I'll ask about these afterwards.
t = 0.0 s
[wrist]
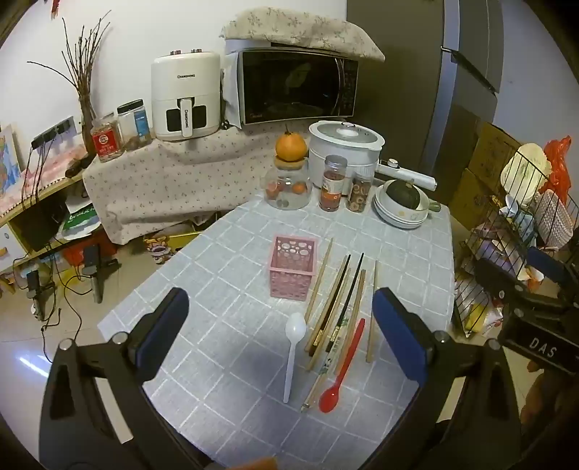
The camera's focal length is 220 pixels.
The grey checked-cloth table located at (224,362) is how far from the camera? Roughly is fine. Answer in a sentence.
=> The range from the camera to the grey checked-cloth table located at (224,362) is 309 millimetres.
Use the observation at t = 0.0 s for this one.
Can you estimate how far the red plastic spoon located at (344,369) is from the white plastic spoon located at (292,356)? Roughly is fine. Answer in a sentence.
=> distance from the white plastic spoon located at (292,356) to the red plastic spoon located at (344,369) is roughly 89 millimetres
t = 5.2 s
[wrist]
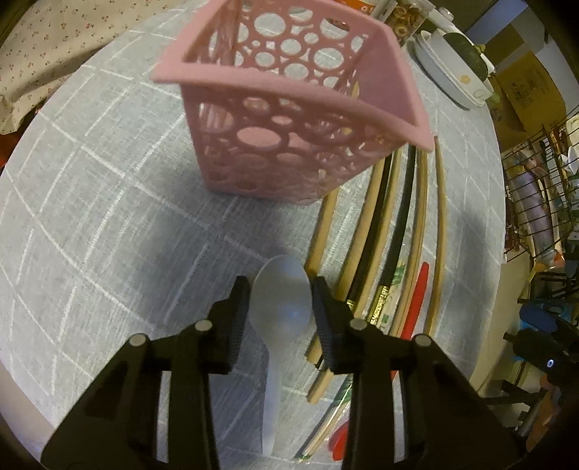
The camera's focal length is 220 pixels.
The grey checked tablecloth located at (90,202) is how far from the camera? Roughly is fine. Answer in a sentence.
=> The distance between the lens and the grey checked tablecloth located at (90,202) is 110 millimetres.
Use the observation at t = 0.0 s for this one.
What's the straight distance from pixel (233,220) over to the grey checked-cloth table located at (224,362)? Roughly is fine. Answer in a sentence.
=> The segment joining pixel (233,220) and the grey checked-cloth table located at (224,362) has a length of 354 millimetres.
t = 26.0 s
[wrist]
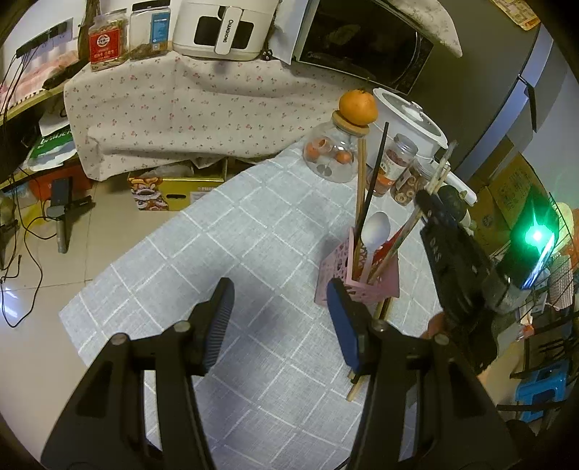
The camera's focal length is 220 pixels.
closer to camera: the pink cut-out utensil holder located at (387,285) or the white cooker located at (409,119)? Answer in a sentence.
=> Measured from the camera, the closer of the pink cut-out utensil holder located at (387,285) and the white cooker located at (409,119) is the pink cut-out utensil holder.
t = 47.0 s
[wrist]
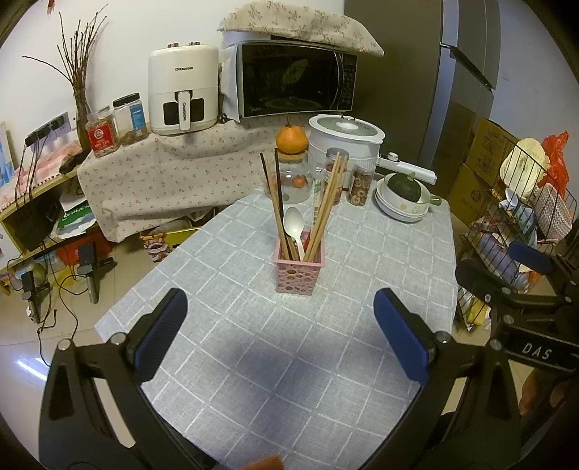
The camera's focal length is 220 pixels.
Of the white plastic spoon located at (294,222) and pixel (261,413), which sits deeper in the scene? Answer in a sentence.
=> Between the white plastic spoon located at (294,222) and pixel (261,413), the object deeper in the scene is the white plastic spoon located at (294,222).
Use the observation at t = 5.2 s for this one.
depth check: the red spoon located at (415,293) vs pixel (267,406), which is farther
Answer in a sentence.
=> Out of the red spoon located at (415,293) and pixel (267,406), the one further from the camera is the red spoon located at (415,293).
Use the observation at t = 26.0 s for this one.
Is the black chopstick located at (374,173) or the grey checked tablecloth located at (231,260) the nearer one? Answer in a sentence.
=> When the black chopstick located at (374,173) and the grey checked tablecloth located at (231,260) are compared by distance to the camera, the closer is the black chopstick.
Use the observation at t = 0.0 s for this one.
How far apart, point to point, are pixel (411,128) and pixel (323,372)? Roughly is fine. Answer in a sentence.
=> As the crow flies, pixel (411,128) to pixel (323,372) is 880 millimetres.
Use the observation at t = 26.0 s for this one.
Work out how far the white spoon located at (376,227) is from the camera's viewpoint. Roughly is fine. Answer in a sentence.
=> In camera coordinates, the white spoon located at (376,227) has a depth of 245 millimetres.
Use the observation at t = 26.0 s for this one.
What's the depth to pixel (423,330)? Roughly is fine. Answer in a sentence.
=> Pixel (423,330) has a depth from the camera of 314 millimetres.
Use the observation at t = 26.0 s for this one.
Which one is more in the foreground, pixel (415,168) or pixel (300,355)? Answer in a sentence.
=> Of pixel (415,168) and pixel (300,355), nearest the camera position is pixel (300,355).
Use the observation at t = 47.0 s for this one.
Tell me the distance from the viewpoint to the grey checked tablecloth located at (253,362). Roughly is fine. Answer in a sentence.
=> The grey checked tablecloth located at (253,362) appears at a camera distance of 299 millimetres.
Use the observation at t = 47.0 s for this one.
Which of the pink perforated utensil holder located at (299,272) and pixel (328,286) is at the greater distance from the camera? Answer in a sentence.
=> For the pink perforated utensil holder located at (299,272) versus pixel (328,286), the deeper object is pixel (328,286).
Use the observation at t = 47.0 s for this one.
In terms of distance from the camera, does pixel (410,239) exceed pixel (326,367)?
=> Yes
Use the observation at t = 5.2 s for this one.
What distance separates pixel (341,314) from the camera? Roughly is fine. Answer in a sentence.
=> Pixel (341,314) is at a depth of 83 millimetres.
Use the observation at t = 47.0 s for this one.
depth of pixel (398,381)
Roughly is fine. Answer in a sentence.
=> Relative to the camera, pixel (398,381) sits at a depth of 261 millimetres.
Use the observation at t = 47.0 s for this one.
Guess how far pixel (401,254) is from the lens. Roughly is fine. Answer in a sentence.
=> Relative to the camera, pixel (401,254) sits at a depth of 467 millimetres.
